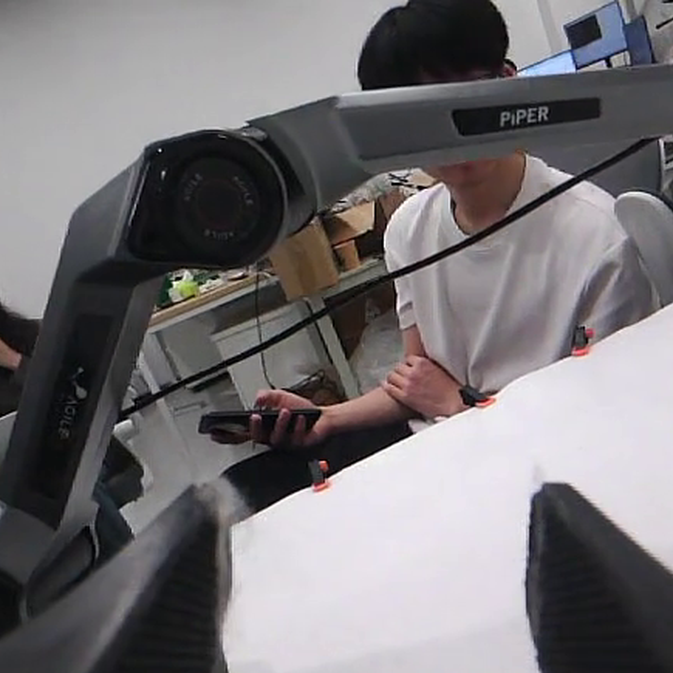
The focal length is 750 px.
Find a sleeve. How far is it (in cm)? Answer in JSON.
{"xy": [619, 294], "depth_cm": 90.0}
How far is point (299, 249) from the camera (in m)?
2.266
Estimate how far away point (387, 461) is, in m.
0.744
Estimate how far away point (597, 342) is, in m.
0.836
